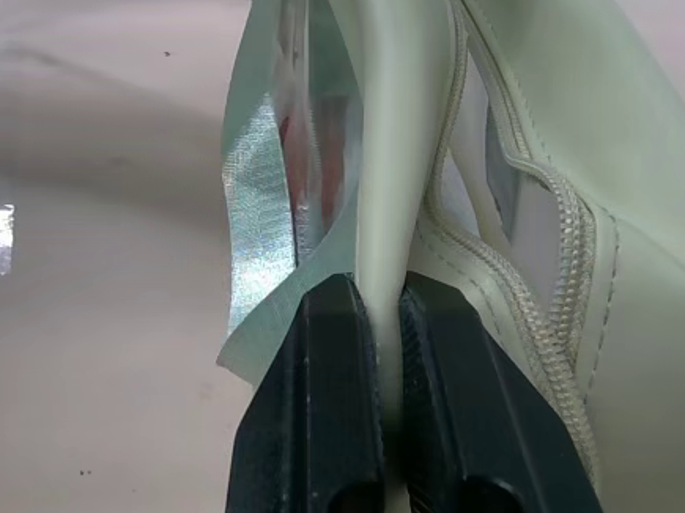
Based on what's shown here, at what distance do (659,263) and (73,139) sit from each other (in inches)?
11.85

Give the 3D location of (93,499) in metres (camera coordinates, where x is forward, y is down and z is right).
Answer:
(0.212, 0.083, -0.085)

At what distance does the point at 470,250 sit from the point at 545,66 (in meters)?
0.07

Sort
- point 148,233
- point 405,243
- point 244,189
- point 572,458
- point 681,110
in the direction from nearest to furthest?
point 572,458 < point 405,243 < point 681,110 < point 244,189 < point 148,233

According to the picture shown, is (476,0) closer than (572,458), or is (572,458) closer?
(572,458)

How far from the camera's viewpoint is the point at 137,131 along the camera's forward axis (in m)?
0.33

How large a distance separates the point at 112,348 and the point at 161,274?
4.0cm

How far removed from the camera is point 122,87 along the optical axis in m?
0.35

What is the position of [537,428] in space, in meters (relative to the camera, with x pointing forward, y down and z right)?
(0.065, 0.018, 0.020)

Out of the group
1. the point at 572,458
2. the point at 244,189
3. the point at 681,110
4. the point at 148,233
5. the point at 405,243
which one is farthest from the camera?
the point at 148,233

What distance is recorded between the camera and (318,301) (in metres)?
0.08

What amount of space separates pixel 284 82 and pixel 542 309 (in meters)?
0.12

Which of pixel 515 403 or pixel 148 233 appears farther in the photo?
pixel 148 233

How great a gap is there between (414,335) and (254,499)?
2.6 centimetres

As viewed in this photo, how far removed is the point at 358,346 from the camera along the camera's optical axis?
7.2 cm

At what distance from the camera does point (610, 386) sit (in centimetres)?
9.6

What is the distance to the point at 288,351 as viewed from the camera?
0.07 m

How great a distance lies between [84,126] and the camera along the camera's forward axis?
329 millimetres

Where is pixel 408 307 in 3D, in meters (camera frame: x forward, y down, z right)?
(0.081, 0.006, 0.009)

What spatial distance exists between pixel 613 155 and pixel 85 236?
0.768ft

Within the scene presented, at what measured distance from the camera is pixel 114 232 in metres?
0.28

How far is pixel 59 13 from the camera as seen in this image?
15.33 inches

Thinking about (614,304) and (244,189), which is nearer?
(614,304)
